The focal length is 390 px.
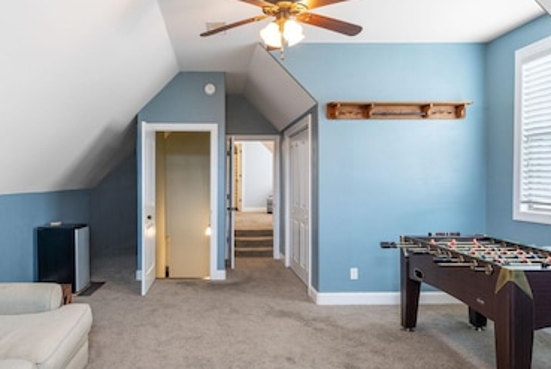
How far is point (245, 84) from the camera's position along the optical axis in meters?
5.60

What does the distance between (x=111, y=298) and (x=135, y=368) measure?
1.75 metres

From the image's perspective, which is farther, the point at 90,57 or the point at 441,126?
the point at 441,126

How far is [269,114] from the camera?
6.04m

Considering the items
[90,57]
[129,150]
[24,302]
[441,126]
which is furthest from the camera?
[129,150]

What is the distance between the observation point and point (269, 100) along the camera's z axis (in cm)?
546

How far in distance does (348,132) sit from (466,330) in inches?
82.8

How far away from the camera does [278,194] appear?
21.5ft

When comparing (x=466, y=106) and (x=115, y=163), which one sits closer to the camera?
(x=466, y=106)

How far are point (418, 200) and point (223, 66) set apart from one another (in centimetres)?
268

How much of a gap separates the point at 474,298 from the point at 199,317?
225cm

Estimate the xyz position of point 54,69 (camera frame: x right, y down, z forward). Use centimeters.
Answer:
(-157, -81, 256)

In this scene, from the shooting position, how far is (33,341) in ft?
6.03

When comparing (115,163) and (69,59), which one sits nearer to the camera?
(69,59)

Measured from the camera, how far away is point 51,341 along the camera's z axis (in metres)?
1.88

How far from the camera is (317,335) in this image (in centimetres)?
330

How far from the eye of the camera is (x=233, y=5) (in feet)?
10.5

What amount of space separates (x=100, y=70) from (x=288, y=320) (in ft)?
9.11

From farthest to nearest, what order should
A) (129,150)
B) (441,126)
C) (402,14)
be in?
(129,150) > (441,126) > (402,14)

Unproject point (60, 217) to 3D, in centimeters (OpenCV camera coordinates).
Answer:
(-279, 42, 465)

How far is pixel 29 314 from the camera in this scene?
2.22 m

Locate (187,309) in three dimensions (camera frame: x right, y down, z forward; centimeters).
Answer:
(-91, 126, 377)

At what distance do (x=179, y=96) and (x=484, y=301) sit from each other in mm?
3769
